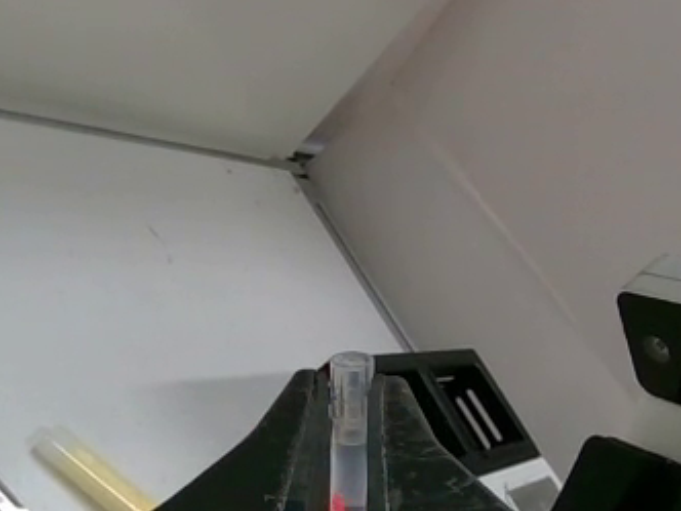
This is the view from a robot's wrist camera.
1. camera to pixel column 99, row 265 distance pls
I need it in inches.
Relative to the camera, pixel column 99, row 265 sits at a depth of 25.6 inches.
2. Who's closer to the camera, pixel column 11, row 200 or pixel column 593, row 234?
Comparing pixel column 11, row 200 with pixel column 593, row 234, the nearer to the camera is pixel column 11, row 200.
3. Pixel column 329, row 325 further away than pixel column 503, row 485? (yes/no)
yes
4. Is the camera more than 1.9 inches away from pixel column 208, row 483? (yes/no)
yes
